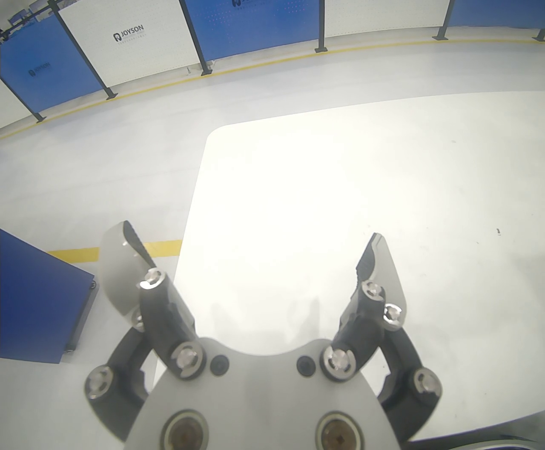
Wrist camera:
How far does the camera sit from pixel (338, 131) in feet?
It's about 1.5 ft away.
Less than 4 ft from the camera: is that where pixel (328, 16) is? Reply YES or NO.
NO.
Would you say pixel (425, 186) or pixel (121, 120) is farther from the camera?
pixel (121, 120)
is pixel (181, 70) further away than 21 ft from cam
Reply YES or NO.
NO.
how far past pixel (315, 234) is pixel (206, 14), depth-wise
Answer in feet.
About 5.9 ft further away.
Estimate how far pixel (315, 234) lies from pixel (328, 16) in the physical scene. Answer in feet.
10.0 ft
